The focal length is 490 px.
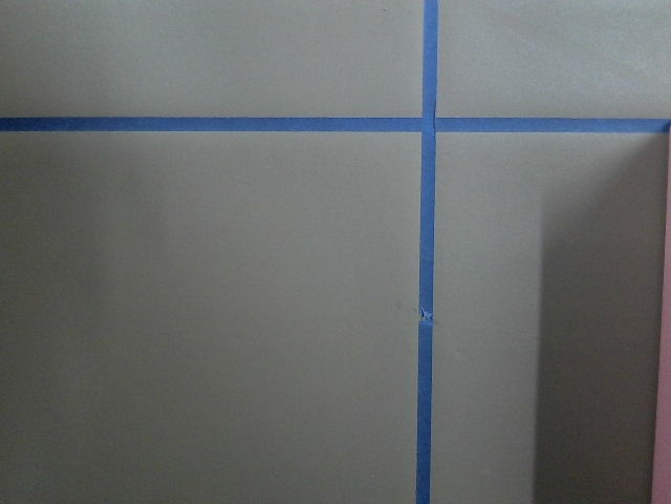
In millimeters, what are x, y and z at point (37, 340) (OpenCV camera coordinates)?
(-217, 62, 354)

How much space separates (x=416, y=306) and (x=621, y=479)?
0.190 meters

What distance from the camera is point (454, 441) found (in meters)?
0.347

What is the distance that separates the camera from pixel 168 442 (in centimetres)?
35.4

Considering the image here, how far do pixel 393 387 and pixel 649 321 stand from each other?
184 mm

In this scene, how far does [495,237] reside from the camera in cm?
34.0

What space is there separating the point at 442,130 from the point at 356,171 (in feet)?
0.216

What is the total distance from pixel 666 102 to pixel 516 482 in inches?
11.19

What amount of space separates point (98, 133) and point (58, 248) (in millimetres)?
87

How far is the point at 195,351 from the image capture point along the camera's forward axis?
1.150 feet

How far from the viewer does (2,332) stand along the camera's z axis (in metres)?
0.354

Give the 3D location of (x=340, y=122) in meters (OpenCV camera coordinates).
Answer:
(0.003, -0.092, 0.341)

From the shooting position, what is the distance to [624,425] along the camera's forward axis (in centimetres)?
34.2

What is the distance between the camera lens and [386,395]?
13.67 inches

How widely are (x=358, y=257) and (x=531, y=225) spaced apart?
12.2cm

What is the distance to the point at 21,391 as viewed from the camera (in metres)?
0.356

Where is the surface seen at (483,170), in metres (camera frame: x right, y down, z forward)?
(0.103, -0.058, 0.339)

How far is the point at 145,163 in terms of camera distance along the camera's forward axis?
34.6 cm
